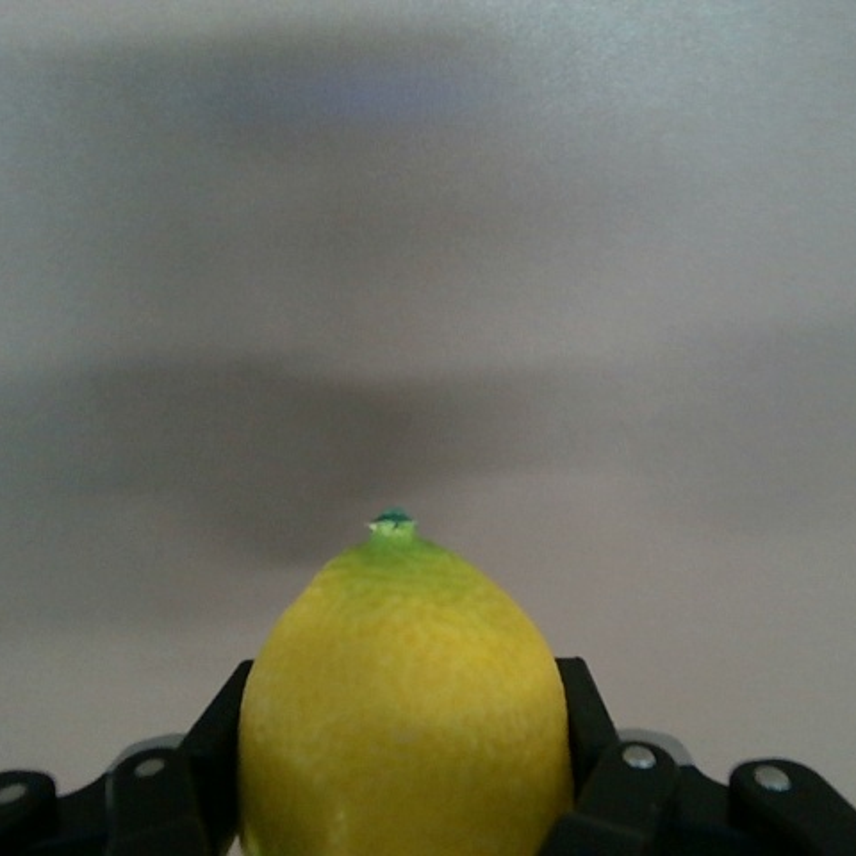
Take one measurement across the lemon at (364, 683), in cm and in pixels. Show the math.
Actual span ≈ 5.4 cm
Edges: (248, 683), (559, 683)
Span in pixels = 559 - 248 = 311 px
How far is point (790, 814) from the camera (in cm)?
9.5
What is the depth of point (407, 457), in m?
0.269
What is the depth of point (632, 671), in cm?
32.4
